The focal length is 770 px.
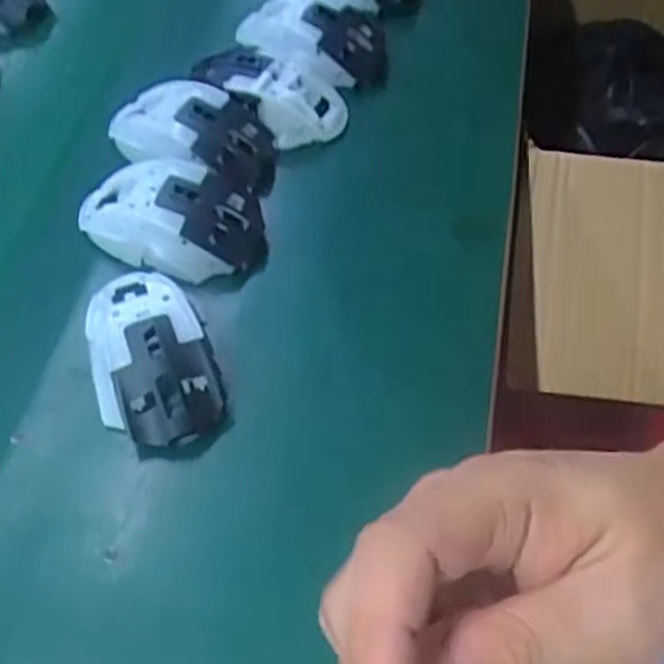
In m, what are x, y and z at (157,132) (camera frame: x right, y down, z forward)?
(-0.118, -0.135, 0.517)

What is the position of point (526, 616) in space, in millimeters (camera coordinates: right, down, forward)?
(49, 72, 194)

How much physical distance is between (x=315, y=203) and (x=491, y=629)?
0.375 meters

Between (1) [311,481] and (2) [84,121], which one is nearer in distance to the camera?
(1) [311,481]

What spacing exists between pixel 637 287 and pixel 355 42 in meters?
0.320

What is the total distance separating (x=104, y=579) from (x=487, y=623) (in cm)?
23.9

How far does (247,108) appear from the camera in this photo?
1.778 ft

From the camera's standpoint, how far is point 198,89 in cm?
52.6

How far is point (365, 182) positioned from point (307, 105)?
7.0cm

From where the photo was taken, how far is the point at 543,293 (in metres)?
0.686

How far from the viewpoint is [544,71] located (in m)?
0.973

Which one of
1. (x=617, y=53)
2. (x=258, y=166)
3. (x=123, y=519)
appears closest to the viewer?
(x=123, y=519)

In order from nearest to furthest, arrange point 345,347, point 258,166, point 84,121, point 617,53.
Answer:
point 345,347, point 258,166, point 84,121, point 617,53

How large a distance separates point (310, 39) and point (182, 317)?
268mm

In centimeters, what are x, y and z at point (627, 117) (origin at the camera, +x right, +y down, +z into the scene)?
(29.5, -21.4, 77.3)

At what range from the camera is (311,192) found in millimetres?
532

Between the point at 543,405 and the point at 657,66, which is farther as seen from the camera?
the point at 657,66

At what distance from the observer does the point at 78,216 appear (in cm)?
50.6

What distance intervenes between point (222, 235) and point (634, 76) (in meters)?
0.523

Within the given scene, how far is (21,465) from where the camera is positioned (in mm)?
406

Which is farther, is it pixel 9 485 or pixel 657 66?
pixel 657 66

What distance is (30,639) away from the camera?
13.97 inches

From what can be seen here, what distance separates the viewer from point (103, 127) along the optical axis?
22.06 inches
